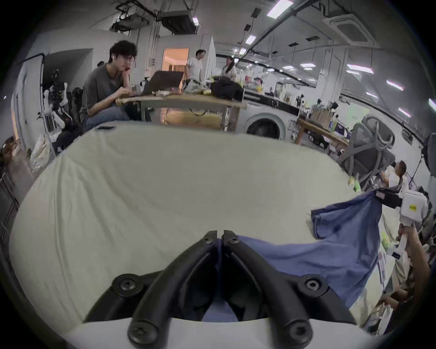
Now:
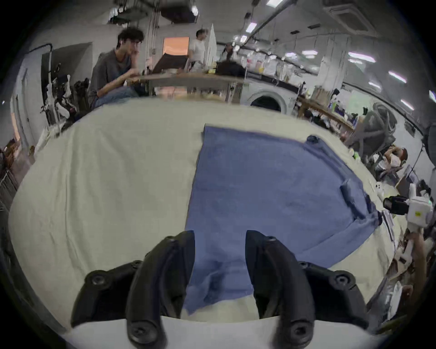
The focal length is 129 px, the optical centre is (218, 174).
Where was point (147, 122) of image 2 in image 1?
[129, 173]
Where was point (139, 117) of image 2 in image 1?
[122, 161]
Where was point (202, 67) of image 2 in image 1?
[197, 86]
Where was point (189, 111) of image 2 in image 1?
[177, 152]
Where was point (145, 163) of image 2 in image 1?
[128, 246]
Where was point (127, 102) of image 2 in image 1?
[116, 127]
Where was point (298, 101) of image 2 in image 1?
[298, 124]
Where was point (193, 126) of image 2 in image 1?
[180, 182]
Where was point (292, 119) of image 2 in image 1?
[292, 148]
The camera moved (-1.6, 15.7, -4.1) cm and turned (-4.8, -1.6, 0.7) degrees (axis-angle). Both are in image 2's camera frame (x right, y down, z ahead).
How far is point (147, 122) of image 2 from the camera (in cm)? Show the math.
Match in image 1: (129, 173)
Lens distortion: too large to triangulate
Estimated depth ≈ 40.1 cm
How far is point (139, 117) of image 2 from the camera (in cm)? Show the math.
Match in image 1: (122, 161)
Lens distortion: too large to triangulate
Estimated depth ≈ 43.4 cm
